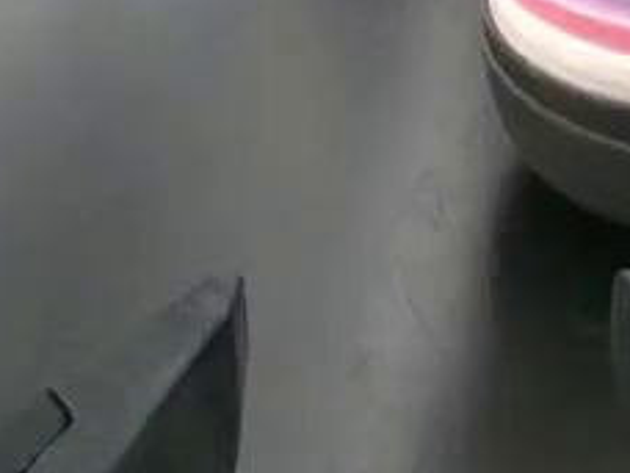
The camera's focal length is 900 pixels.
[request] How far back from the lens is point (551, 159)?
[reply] roughly 30.6 centimetres
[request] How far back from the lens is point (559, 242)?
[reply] roughly 35.9 centimetres
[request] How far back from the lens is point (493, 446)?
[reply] roughly 30.2 centimetres
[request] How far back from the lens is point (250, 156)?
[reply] roughly 41.1 centimetres
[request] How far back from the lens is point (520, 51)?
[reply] roughly 28.3 centimetres
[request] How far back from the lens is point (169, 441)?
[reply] roughly 7.7 centimetres
